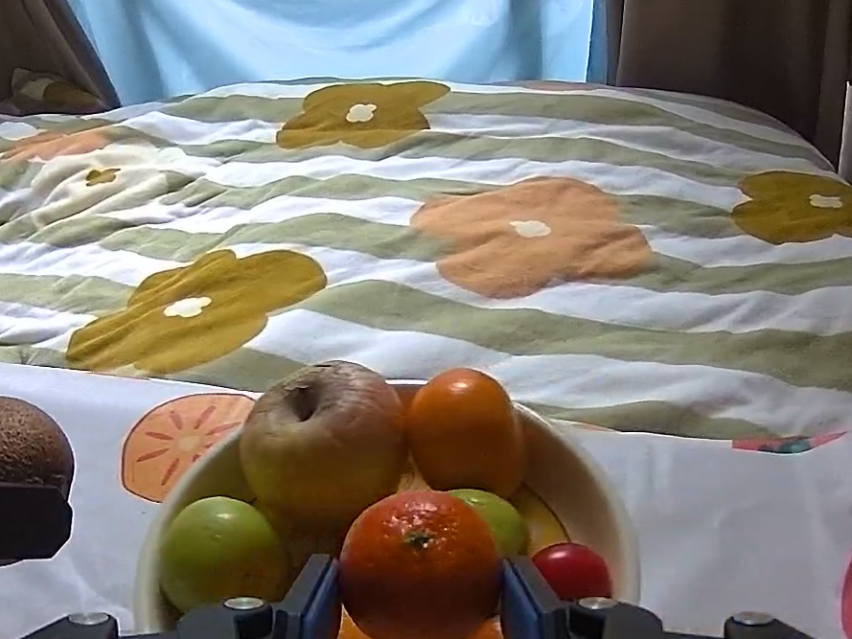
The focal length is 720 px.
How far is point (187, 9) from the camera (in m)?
1.433
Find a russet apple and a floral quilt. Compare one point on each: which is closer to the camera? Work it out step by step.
Russet apple: pixel (321, 443), depth ~ 27.6 cm
Floral quilt: pixel (652, 262), depth ~ 78.0 cm
Comparison: 27.6 < 78.0
Closer: russet apple
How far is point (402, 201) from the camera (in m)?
0.909
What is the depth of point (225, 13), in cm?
143.5
